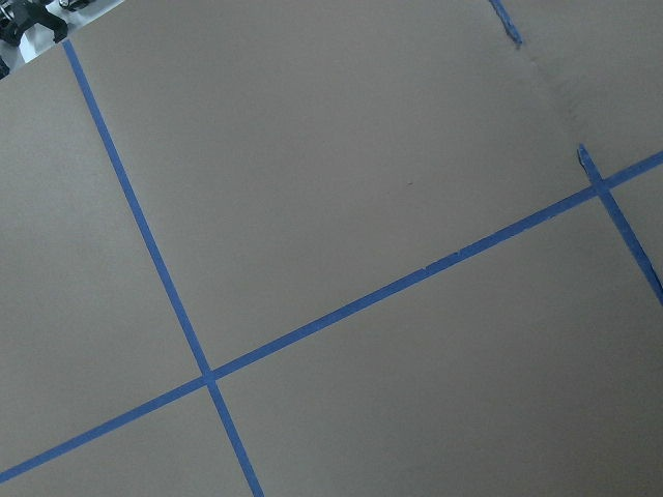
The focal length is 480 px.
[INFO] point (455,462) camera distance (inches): 16.9
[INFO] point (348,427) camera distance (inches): 17.6
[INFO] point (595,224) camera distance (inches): 16.4
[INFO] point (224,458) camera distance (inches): 18.4
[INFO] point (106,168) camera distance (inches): 20.0
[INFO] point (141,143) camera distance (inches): 19.8
